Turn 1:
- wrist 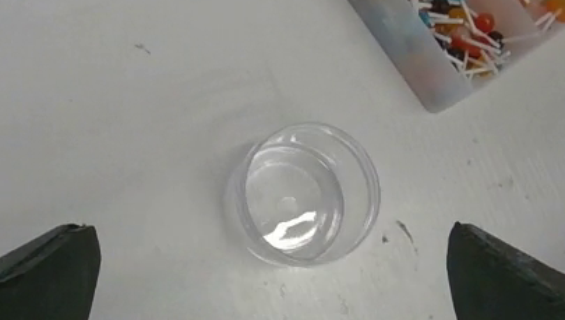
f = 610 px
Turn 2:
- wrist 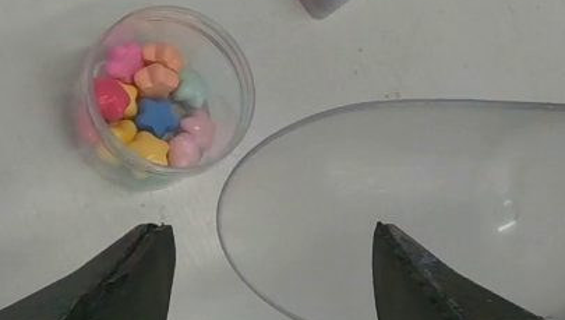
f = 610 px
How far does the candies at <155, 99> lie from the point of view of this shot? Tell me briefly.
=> The depth is 32.7 centimeters.
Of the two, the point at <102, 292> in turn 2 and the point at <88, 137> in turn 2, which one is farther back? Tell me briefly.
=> The point at <88, 137> in turn 2 is the more distant one.
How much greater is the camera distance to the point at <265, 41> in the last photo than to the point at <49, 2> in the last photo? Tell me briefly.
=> The point at <265, 41> in the last photo is 5.4 centimeters farther back.
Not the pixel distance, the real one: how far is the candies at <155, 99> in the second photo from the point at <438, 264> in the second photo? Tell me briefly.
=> I get 24.1 centimeters.
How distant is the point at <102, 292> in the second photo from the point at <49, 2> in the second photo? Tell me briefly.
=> Around 27.2 centimeters, point to point.
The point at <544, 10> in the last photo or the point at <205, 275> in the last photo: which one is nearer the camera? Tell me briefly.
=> The closer one is the point at <205, 275> in the last photo.
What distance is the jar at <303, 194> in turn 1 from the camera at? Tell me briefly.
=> 40.4 centimeters, roughly.
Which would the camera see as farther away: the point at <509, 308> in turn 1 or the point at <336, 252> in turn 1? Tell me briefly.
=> The point at <336, 252> in turn 1, it's more distant.
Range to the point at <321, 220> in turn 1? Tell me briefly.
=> About 40.3 centimeters.
